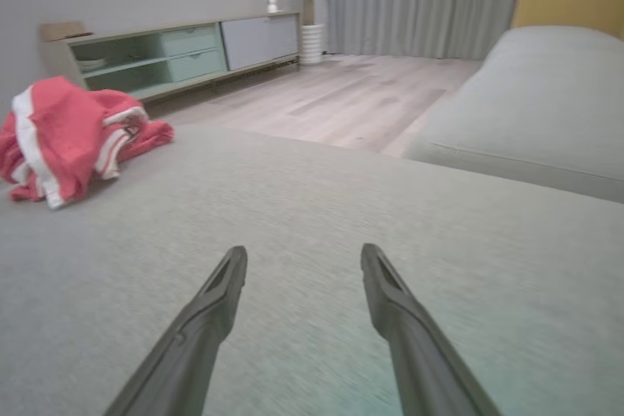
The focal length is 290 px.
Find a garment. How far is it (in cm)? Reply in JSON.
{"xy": [63, 133], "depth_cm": 29.6}
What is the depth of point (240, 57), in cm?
220.6
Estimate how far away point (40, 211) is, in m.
0.29
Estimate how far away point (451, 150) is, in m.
0.45
